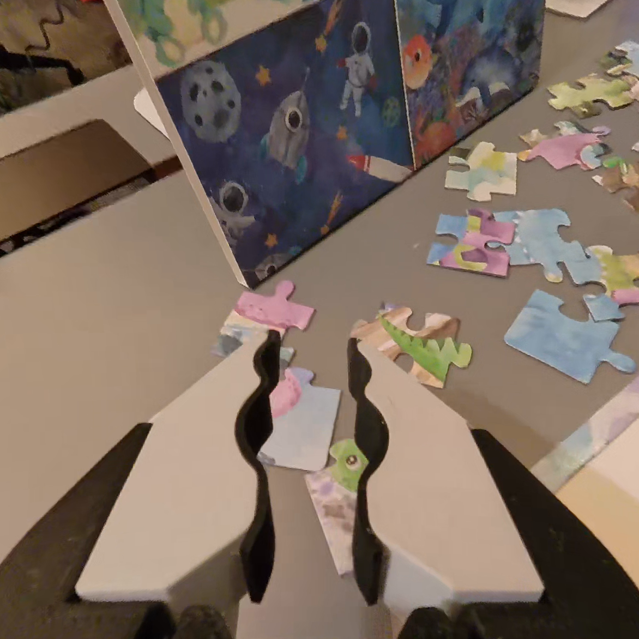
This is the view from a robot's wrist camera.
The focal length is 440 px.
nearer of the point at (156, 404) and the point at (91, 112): The point at (156, 404)
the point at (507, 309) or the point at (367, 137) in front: The point at (507, 309)
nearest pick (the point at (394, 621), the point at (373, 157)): The point at (394, 621)
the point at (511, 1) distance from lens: 33 cm
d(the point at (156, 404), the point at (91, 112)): 31 cm
